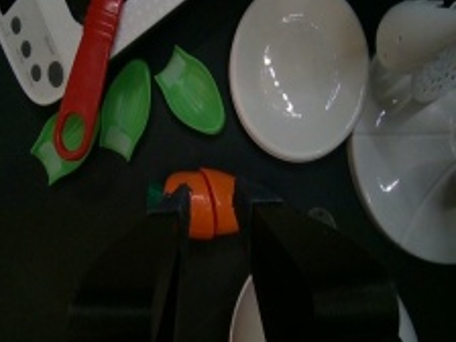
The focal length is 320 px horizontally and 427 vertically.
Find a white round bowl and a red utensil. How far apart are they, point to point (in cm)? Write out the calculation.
White round bowl: at (302, 66), depth ≈ 22.8 cm
Red utensil: at (92, 17), depth ≈ 21.5 cm
Difference in the image plane ≈ 14.7 cm
Depth difference = 22.8 − 21.5 = 1.3 cm
Straight-line distance = √(difference in the image plane² + depth difference²) = √(14.7² + 1.3²) = 14.8 cm
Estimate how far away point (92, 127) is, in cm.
21.5
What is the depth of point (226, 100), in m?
0.240
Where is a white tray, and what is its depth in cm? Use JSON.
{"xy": [43, 1], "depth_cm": 22.7}
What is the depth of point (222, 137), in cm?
24.1
